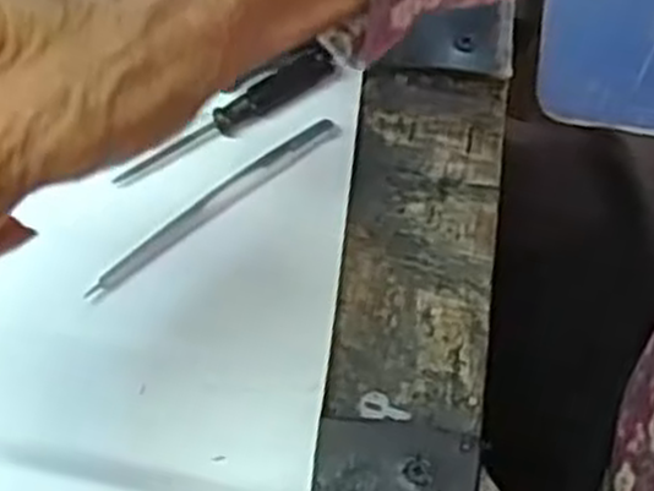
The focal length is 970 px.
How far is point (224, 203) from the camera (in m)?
0.346
